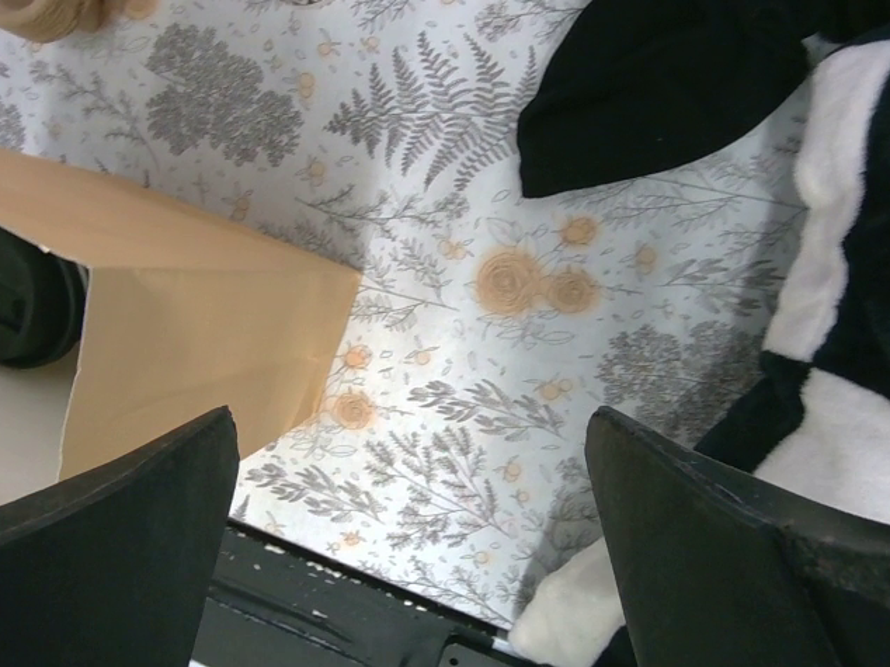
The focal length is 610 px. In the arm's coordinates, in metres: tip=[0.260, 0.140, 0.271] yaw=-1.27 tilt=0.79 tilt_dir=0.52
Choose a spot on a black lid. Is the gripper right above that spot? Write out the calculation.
Black lid: pixel (4, 288)
Spot straight below the gripper: (500, 329)
Error right in the image ≈ -0.246 m
Error up in the image ≈ 0.031 m
Image right, in the arm's axes = (cos(yaw), sin(yaw)) = (cos(-1.27), sin(-1.27)) = (0.296, -0.955)
Image up, in the arm's axes = (-sin(yaw), cos(yaw)) = (0.955, 0.296)
Move = error right × image right + error up × image up = -0.246 × (0.296, -0.955) + 0.031 × (0.955, 0.296) = (-0.043, 0.244) m
New position = tip + move = (0.260, 0.140) + (-0.043, 0.244) = (0.217, 0.384) m
Distance to move = √((-0.043)² + 0.244²) = 0.248 m
Lined up (within 0.02 m)? 0.248 ≥ 0.02, so no
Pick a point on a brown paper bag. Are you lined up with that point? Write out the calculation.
Brown paper bag: pixel (216, 305)
Spot straight below the gripper: (500, 329)
Error right in the image ≈ -0.094 m
Error up in the image ≈ 0.025 m
Image right, in the arm's axes = (cos(yaw), sin(yaw)) = (cos(-1.27), sin(-1.27)) = (0.296, -0.955)
Image up, in the arm's axes = (-sin(yaw), cos(yaw)) = (0.955, 0.296)
Move = error right × image right + error up × image up = -0.094 × (0.296, -0.955) + 0.025 × (0.955, 0.296) = (-0.004, 0.097) m
New position = tip + move = (0.260, 0.140) + (-0.004, 0.097) = (0.256, 0.237) m
Distance to move = √((-0.004)² + 0.097²) = 0.097 m
Lined up (within 0.02 m)? 0.097 ≥ 0.02, so no
